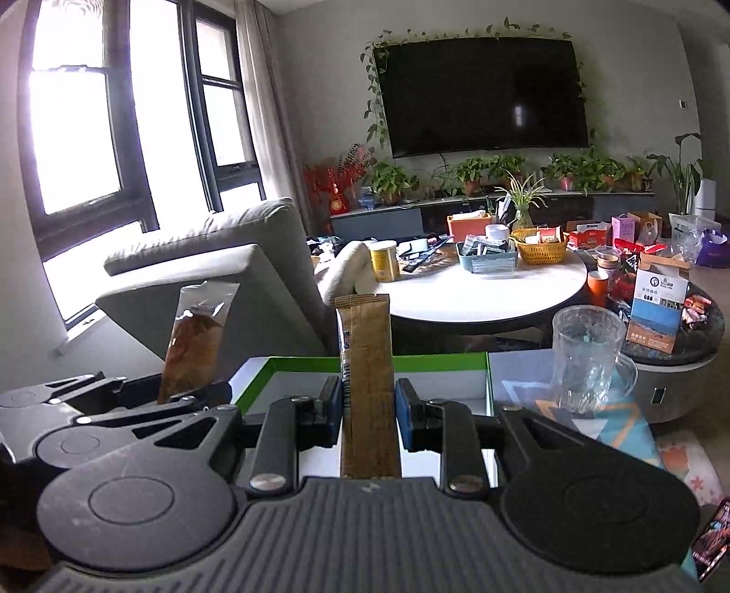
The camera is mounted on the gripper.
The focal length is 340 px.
i need the depth for pixel (398, 113) -> around 7.4 ft
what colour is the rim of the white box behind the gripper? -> the rim is green.
Pixel (214, 253) vs the brown stick sachet at (367, 365): is the first one nearer the camera? Reply YES or NO. -> NO
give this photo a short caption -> robot gripper holding a packet in a living room
Pixel (292, 92) — depth? -> around 7.6 ft
How much distance separates the camera from pixel (600, 190)? -> around 6.6 ft
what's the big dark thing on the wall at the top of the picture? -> a flat screen tv
